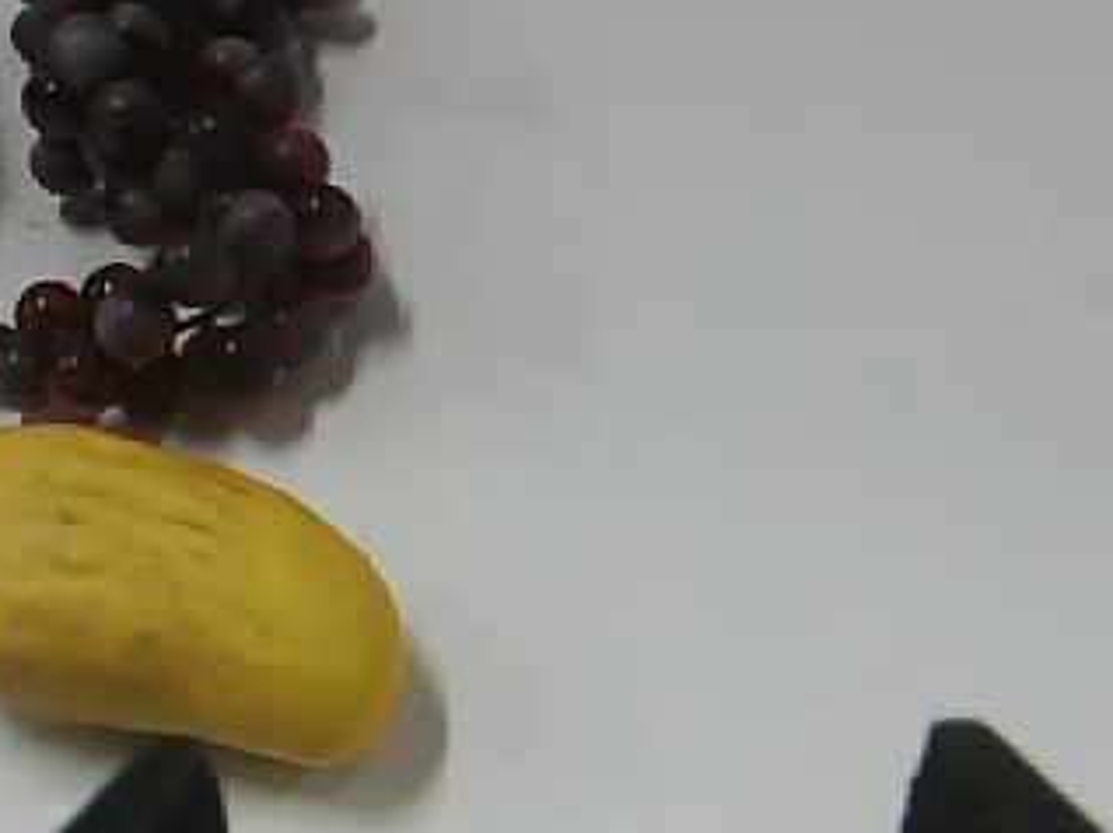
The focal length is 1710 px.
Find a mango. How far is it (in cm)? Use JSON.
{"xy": [141, 593], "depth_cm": 33.4}
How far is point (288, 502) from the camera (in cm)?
35.7
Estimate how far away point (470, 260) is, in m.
0.459
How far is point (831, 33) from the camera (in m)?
0.512
